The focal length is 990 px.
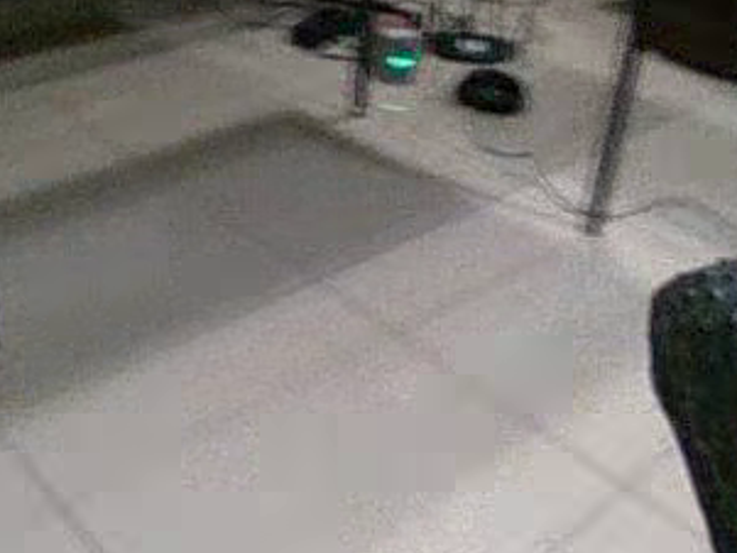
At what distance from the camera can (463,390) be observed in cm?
132.5

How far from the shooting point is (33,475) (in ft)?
3.678

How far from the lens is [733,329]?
0.299ft

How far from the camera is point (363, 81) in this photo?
1.933 metres

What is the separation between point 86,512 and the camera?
3.569 ft

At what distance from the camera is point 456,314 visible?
146.0 cm

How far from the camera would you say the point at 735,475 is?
0.092 metres
